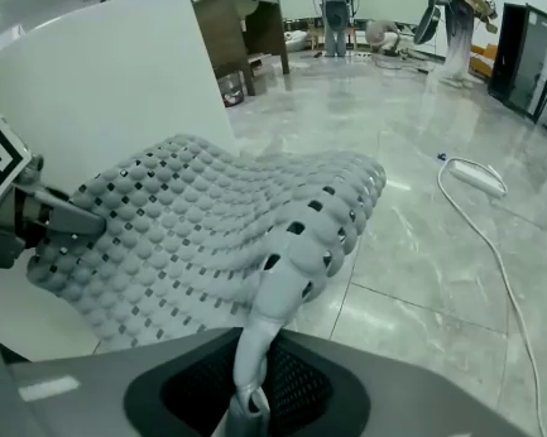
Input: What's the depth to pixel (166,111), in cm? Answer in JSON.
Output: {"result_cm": 38.3}
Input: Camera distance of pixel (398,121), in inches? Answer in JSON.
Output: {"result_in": 29.8}
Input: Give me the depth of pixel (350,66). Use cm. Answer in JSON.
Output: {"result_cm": 173.1}
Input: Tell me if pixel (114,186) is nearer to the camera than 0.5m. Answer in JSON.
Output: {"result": true}
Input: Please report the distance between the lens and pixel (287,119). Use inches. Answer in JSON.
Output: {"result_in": 35.0}
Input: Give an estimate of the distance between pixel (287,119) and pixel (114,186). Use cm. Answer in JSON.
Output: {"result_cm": 86.5}
